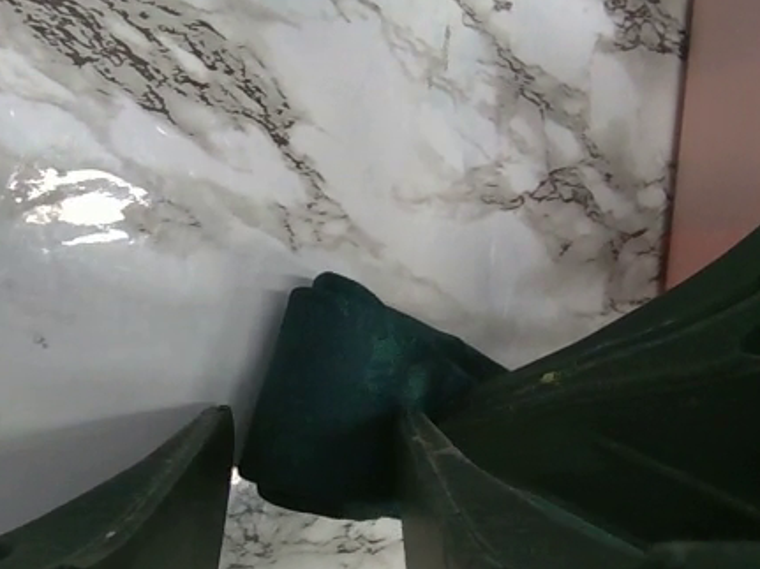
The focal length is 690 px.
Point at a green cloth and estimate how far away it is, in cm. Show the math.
Position in the image: (355, 363)
Edges: (300, 509), (407, 315)
Span in pixels = sqrt((407 - 300)**2 + (509 - 315)**2) = 222 px
Physical span ~ 5.3 cm
Depth = focal length * physical span / span in pixels = 690 * 5.3 / 222 = 16.5 cm
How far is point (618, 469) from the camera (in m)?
0.156
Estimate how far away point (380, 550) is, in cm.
19.3
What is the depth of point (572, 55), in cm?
22.3
